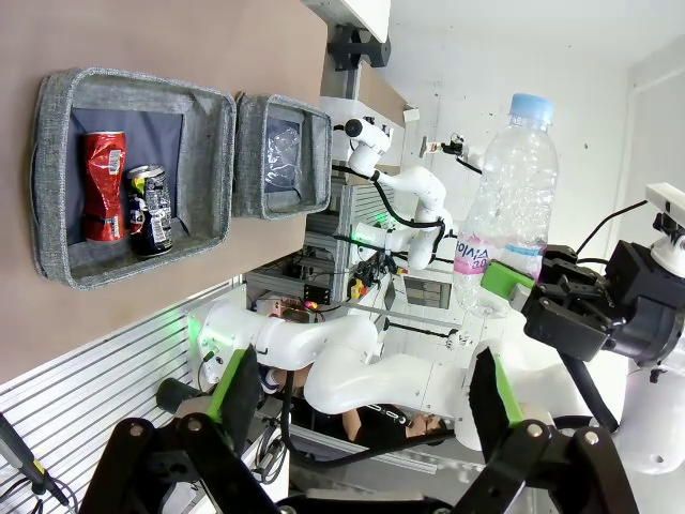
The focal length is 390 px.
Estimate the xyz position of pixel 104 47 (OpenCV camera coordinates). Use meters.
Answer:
(-0.287, -0.252, 0.343)

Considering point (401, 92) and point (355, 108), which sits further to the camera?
point (401, 92)

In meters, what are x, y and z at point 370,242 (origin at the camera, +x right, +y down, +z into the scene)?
(0.118, -0.099, 1.991)

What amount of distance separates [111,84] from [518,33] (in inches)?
136.77

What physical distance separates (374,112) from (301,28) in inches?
49.59

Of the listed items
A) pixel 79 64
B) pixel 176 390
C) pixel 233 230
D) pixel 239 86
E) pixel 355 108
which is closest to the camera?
pixel 79 64

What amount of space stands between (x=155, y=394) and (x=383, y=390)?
0.496m

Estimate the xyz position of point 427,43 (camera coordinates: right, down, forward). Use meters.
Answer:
(0.736, -2.019, 3.159)

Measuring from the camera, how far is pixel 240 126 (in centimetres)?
61.5

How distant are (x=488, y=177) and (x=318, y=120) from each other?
25.99 inches

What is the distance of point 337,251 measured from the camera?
75.71 inches

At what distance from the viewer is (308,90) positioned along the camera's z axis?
2.844 ft

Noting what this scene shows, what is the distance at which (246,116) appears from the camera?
608 millimetres

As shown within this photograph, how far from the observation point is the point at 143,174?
420 mm

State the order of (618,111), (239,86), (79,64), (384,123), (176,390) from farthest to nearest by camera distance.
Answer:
1. (618,111)
2. (384,123)
3. (176,390)
4. (239,86)
5. (79,64)

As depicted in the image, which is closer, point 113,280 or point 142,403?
point 113,280

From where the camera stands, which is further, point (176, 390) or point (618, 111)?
point (618, 111)

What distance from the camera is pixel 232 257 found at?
72.2cm

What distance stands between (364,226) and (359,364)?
130.5 cm

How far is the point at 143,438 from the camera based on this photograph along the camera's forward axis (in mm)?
84

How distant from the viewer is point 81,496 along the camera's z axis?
20.79 inches

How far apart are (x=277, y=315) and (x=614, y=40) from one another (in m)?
3.437

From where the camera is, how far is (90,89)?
1.107 ft
